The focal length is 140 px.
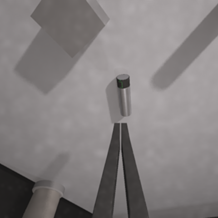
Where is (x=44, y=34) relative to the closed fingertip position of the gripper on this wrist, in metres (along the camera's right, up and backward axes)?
(-0.091, 0.111, -0.025)

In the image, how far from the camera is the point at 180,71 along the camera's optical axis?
0.618 ft

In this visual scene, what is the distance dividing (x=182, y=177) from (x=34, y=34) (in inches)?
17.19

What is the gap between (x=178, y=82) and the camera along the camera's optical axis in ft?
0.65

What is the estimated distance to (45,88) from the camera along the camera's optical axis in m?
0.23

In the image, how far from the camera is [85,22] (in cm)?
12.5

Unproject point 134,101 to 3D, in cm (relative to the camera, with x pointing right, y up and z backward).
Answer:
(4.1, 1.1, -22.8)

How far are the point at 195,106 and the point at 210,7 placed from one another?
0.446ft

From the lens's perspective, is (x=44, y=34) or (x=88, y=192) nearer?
(x=44, y=34)

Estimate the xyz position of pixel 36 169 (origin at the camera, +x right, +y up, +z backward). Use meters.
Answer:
(-0.192, -0.161, -0.395)

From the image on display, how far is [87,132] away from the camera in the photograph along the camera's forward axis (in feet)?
0.94

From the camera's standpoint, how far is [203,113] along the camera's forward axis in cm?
22.8

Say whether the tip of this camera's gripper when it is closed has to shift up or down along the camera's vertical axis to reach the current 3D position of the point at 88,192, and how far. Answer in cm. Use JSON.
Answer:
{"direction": "down", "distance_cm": 25.1}

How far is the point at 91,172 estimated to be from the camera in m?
0.38

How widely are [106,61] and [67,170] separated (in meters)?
0.32

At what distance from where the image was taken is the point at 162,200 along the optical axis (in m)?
0.47

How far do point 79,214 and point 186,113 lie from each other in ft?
2.45

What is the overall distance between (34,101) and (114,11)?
18.5cm

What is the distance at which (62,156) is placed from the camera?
34.4cm

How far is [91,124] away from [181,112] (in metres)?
0.16

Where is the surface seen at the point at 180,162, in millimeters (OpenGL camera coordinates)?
(170, -128, -323)
